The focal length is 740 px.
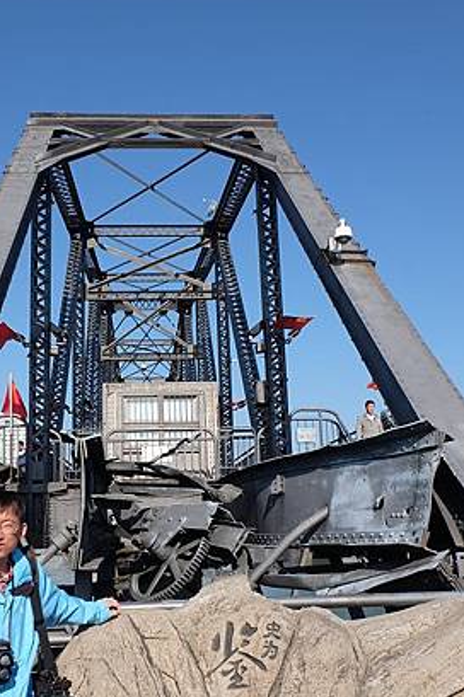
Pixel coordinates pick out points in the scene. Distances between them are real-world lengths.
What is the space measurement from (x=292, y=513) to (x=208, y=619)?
5.90m

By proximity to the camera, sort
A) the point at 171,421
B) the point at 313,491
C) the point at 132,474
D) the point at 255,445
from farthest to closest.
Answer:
1. the point at 171,421
2. the point at 255,445
3. the point at 132,474
4. the point at 313,491

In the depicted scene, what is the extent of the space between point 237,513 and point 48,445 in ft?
15.8

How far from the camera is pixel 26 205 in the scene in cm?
1385

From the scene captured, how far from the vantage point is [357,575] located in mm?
7496

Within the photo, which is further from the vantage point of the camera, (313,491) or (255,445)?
(255,445)

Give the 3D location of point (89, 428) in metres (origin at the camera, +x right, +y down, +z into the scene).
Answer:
(-5.03, 2.83, 25.63)

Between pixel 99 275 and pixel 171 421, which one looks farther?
pixel 99 275

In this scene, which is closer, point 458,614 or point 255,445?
point 458,614

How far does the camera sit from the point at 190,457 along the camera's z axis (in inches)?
755

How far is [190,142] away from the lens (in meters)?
16.8

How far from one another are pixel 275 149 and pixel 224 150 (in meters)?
1.12

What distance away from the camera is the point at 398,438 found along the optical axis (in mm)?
7547

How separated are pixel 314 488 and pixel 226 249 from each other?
15.4m

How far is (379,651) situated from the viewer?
12.3ft

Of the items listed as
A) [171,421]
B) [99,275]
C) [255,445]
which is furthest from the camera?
[99,275]

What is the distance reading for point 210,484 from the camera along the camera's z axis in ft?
37.7

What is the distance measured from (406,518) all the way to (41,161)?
10.9 meters

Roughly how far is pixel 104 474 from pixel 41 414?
17.6 ft

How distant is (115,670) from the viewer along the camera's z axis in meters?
3.31

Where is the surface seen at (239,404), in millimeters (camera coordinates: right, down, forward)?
(253, 1925, 25062)

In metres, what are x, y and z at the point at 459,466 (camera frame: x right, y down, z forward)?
(2.57, 1.34, 8.42)

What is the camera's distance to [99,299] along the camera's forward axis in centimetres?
2805
